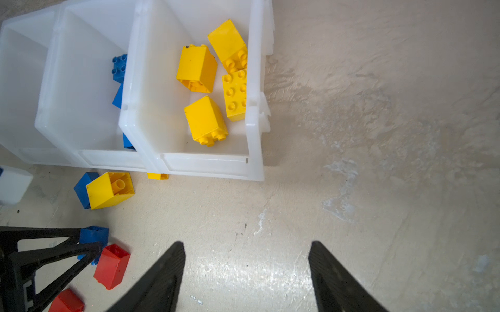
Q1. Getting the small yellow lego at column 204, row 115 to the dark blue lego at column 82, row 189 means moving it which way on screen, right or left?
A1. Left

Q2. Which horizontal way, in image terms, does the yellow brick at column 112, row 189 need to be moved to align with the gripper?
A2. Right

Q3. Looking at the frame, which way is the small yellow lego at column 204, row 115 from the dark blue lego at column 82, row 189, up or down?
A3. Up

